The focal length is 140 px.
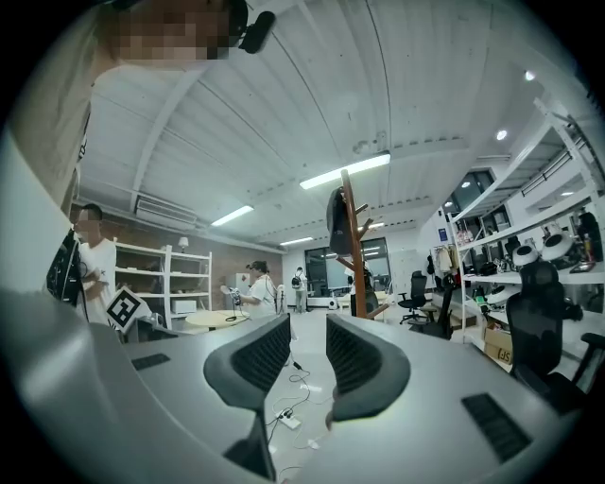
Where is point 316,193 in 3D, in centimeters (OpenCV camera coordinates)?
(21.1, -103.9, 274.0)

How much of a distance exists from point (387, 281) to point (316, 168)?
4.76m

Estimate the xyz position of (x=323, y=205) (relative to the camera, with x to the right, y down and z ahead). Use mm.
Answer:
(425, -934, 3258)

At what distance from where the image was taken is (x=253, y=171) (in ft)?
6.59

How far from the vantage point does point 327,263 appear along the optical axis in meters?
5.90

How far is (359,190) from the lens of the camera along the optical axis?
269.5 centimetres

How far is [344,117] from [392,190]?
80.88 inches

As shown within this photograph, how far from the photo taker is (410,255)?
4168mm

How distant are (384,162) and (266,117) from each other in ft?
4.70

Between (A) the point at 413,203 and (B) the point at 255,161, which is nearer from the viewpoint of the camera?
(B) the point at 255,161

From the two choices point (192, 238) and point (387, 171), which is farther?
point (192, 238)

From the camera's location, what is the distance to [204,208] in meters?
2.81

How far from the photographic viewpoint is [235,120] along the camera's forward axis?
3.821 feet

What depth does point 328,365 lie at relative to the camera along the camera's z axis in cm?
169.4

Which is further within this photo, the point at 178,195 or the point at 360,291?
the point at 178,195

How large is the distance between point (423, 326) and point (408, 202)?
3.08m

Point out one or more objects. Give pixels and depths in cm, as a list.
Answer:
- stand (354, 248): 48.6 cm

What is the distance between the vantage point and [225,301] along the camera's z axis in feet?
12.38
